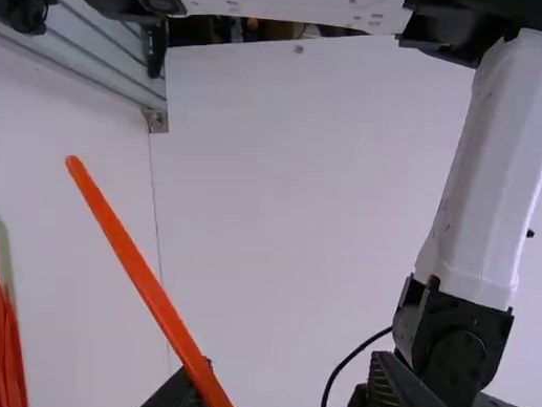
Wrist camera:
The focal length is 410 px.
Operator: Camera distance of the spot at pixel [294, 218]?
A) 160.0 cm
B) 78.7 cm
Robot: B
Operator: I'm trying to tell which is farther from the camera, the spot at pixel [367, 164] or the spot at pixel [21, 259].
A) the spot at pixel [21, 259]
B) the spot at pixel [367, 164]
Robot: B
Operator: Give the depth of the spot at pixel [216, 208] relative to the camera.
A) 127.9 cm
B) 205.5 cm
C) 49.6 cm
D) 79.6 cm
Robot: D
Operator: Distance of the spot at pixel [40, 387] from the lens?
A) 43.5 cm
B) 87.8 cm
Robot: A
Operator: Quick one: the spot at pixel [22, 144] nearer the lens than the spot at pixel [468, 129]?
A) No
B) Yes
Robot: A
